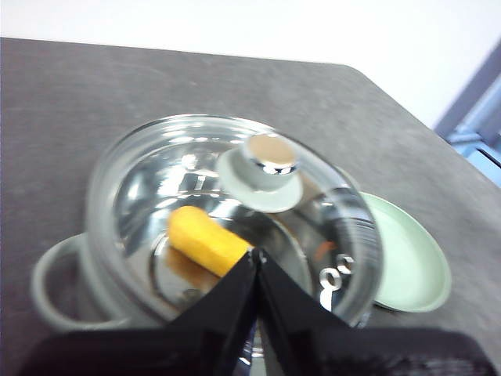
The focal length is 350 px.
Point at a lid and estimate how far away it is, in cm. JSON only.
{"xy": [260, 183], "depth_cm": 25.3}
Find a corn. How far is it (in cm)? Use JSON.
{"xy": [196, 235], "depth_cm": 32.4}
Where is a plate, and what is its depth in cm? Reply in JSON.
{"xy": [416, 280], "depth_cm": 48.4}
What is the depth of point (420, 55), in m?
1.170
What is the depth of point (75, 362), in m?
0.052
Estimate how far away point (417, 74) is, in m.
1.236
